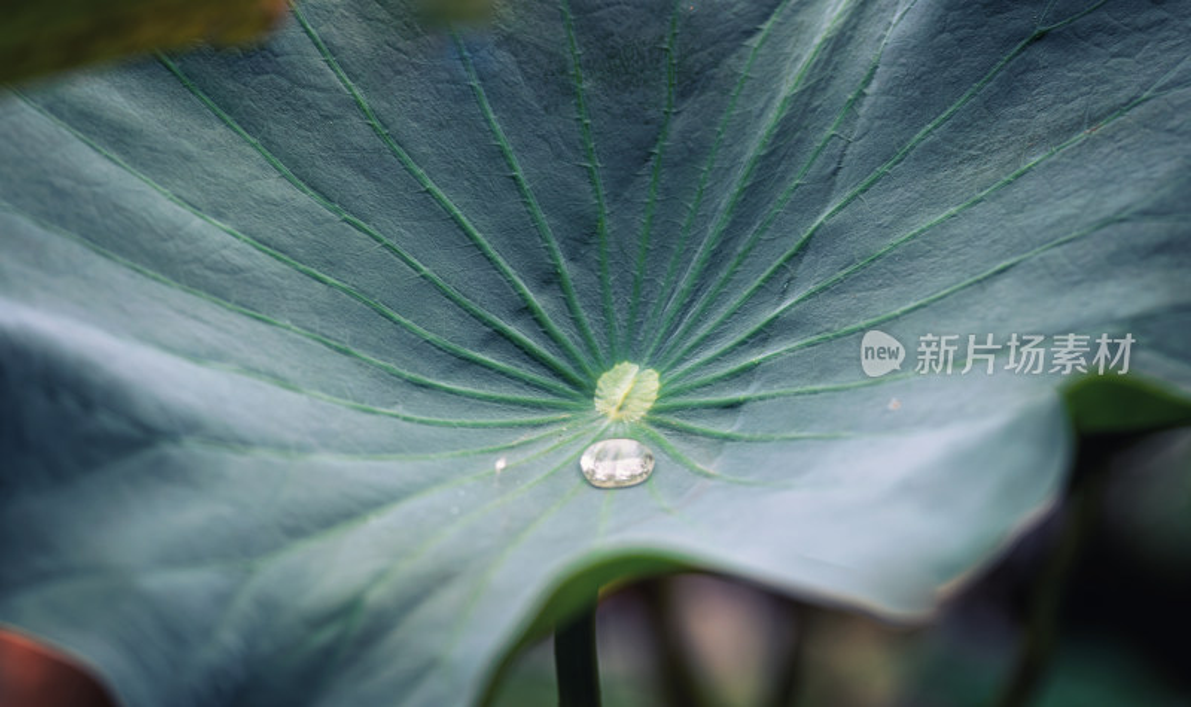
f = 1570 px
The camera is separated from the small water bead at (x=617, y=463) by 38.6 cm.
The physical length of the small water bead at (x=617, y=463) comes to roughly 1.8 cm.
